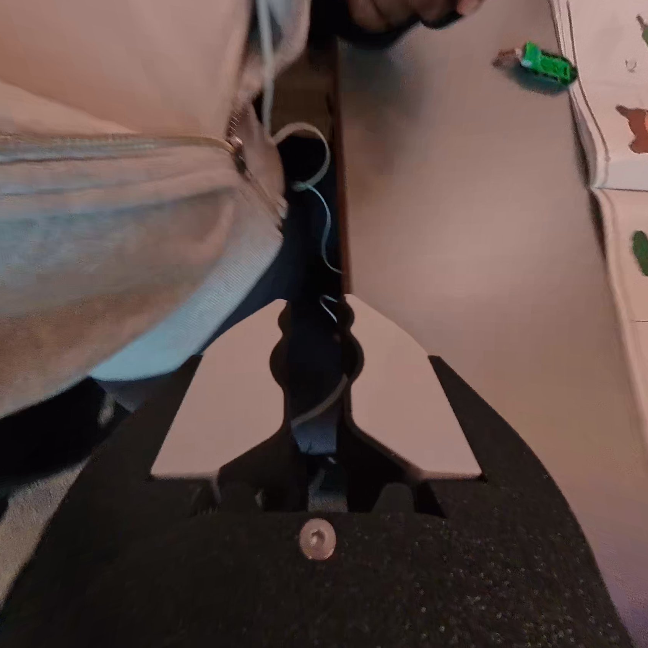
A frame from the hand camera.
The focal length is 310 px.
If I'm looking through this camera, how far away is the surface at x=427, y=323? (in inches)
roughly 7.6 inches
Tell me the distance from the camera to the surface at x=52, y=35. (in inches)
roughly 3.5 inches
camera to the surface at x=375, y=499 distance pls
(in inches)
roughly 6.3 inches
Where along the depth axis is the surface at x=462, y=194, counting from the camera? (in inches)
roughly 8.5 inches
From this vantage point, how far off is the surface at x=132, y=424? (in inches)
roughly 2.8 inches
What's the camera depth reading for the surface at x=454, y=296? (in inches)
roughly 7.8 inches
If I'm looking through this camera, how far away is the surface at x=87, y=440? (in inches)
roughly 10.3 inches
